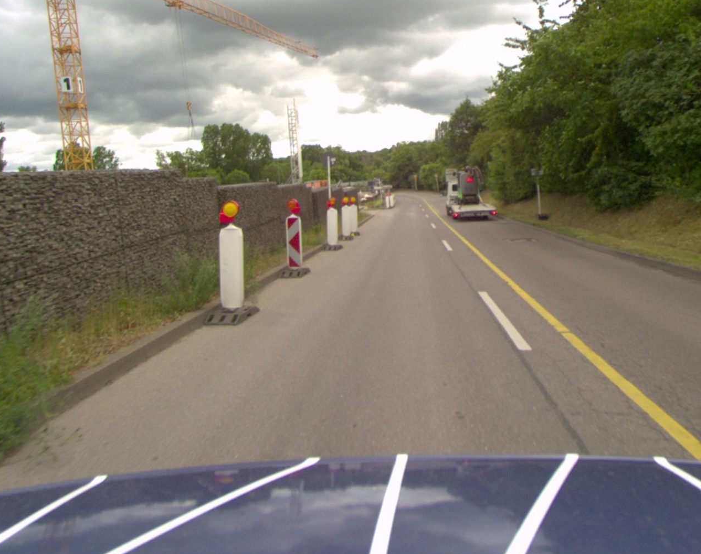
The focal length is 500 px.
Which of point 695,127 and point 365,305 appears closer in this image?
point 365,305

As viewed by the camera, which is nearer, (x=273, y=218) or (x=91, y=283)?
(x=91, y=283)

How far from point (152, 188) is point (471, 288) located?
5.41m

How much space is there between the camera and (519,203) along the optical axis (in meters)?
30.4

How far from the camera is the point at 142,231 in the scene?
739cm

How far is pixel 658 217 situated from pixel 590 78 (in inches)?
252

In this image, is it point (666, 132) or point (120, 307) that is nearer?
point (120, 307)

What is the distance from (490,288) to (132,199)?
5.78m

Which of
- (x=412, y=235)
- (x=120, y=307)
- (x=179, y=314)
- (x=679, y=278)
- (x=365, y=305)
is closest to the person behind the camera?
(x=120, y=307)

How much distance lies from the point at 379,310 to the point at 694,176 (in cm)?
1054

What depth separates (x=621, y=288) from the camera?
26.8 ft

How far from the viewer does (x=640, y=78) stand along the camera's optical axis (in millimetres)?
13623

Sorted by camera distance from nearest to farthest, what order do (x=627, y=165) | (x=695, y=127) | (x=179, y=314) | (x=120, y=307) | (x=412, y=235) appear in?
(x=120, y=307), (x=179, y=314), (x=695, y=127), (x=627, y=165), (x=412, y=235)

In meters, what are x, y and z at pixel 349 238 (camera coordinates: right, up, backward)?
(0.11, 1.43, -18.35)

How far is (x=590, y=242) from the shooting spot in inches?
532

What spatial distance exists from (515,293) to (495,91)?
11613mm

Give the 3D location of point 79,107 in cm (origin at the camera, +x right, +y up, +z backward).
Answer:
(-2344, 1507, -4532)

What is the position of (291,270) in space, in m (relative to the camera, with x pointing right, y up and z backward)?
(-1.10, 0.17, -10.43)

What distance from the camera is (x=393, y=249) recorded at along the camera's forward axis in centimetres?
1539

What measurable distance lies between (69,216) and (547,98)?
14.0 m

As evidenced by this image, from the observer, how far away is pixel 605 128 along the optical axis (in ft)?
46.1

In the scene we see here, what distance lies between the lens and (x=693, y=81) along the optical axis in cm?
1104

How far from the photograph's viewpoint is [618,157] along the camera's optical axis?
601 inches
